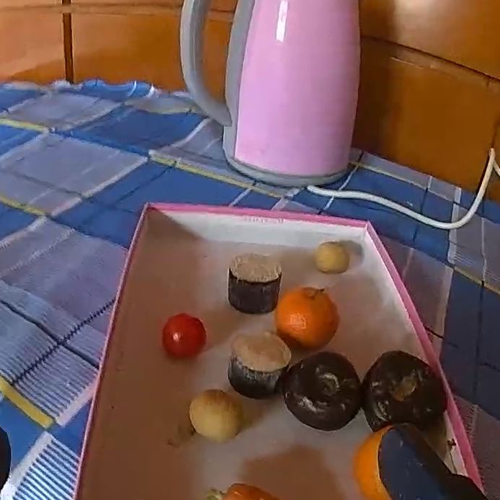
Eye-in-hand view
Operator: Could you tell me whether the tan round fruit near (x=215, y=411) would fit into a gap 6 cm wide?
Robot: Yes.
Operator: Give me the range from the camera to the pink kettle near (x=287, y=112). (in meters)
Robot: Roughly 0.395 m.
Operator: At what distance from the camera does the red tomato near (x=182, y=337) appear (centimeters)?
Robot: Roughly 24.7 cm.
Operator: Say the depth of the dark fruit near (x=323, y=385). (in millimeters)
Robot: Roughly 218 mm.
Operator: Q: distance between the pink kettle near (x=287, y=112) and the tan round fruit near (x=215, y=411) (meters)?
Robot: Roughly 0.309 m.
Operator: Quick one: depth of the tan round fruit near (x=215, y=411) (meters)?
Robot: Roughly 0.206 m.
